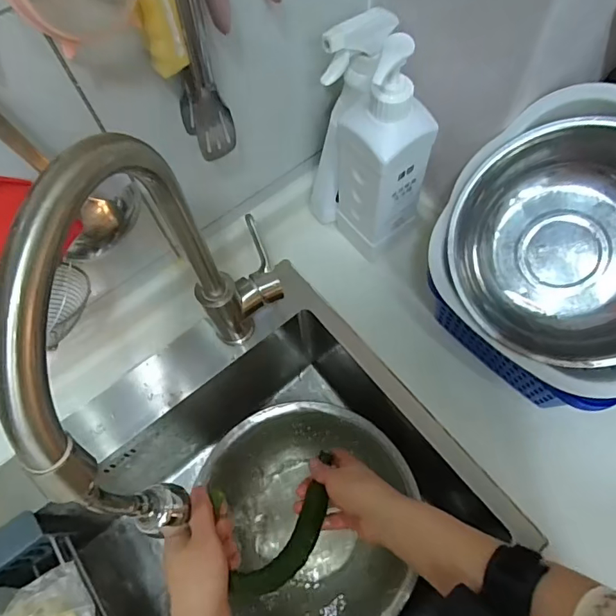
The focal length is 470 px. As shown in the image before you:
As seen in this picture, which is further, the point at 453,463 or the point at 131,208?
the point at 453,463

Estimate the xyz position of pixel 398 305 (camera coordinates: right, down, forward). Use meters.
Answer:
(0.122, -0.004, 0.642)

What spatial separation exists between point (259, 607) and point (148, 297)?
39.3cm

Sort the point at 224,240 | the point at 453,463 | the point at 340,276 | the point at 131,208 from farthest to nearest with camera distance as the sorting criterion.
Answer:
the point at 340,276
the point at 224,240
the point at 453,463
the point at 131,208

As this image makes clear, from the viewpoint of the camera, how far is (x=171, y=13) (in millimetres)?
347

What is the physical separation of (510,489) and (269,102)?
501 millimetres

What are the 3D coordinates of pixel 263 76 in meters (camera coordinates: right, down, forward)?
(-0.046, -0.237, 0.486)

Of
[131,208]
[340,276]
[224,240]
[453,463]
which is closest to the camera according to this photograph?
[131,208]

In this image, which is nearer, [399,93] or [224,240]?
[399,93]

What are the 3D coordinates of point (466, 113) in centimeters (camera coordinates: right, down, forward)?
(16.9, -20.6, 50.4)

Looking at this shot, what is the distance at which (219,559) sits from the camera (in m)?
0.395

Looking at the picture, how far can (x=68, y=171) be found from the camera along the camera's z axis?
0.239m

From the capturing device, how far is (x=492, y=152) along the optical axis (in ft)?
1.471

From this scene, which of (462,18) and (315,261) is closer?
(462,18)

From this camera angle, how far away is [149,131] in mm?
443

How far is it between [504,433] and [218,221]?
1.362ft

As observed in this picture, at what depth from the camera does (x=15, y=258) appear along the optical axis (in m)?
0.214

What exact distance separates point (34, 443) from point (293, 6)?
1.426 ft

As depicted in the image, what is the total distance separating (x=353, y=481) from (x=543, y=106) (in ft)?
1.287

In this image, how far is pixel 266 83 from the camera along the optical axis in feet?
1.623

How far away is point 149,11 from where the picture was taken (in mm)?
326

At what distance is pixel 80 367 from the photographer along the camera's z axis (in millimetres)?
600

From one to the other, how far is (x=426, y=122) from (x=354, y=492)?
36.8cm
